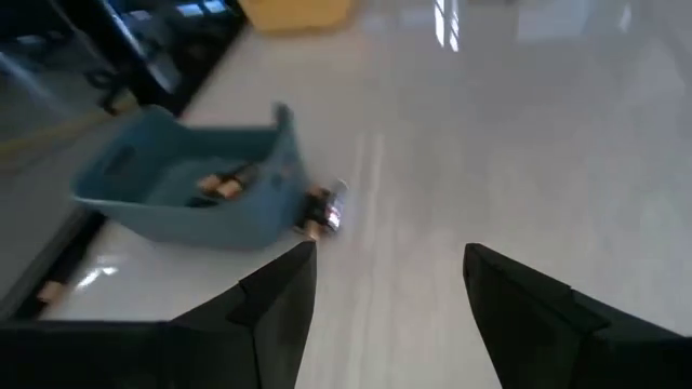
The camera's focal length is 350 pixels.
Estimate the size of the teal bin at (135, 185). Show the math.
Physical size ≈ 17.2 cm
Edges: (75, 180), (305, 176)
Size in the image = √((305 − 75)² + (180 − 176)²) = 230 px
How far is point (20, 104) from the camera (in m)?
2.64
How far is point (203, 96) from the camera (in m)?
0.41
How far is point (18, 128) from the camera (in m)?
2.39
